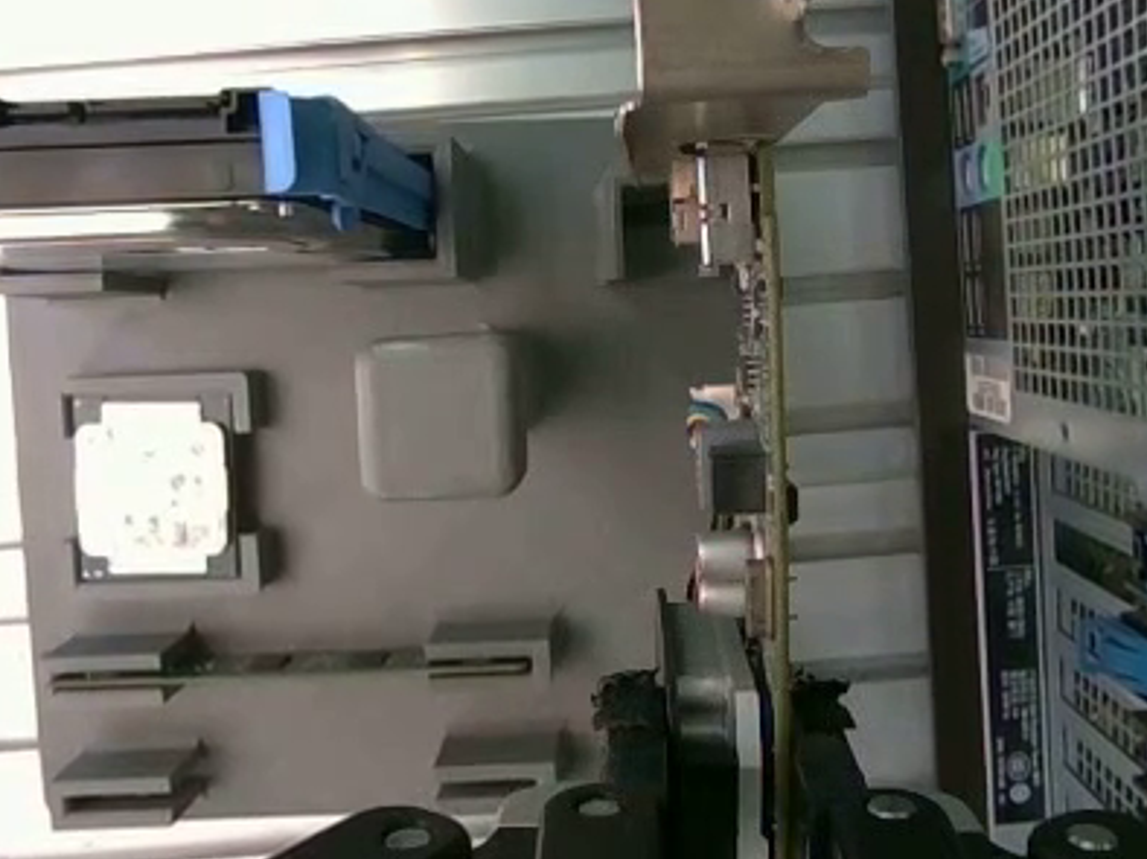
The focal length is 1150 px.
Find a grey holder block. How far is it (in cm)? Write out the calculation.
Location: (109, 784)
Edge pixels: (125, 750), (129, 826)
Span in the image = √((129 − 125)² + (826 − 750)²) = 76 px
Physical span ≈ 2.2 cm
Distance from the camera = focal length × physical span ÷ span in the image = 1150 × 2.2 ÷ 76 = 33.3 cm
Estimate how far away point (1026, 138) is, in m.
0.273
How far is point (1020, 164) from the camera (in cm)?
27.9
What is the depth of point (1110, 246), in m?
0.230
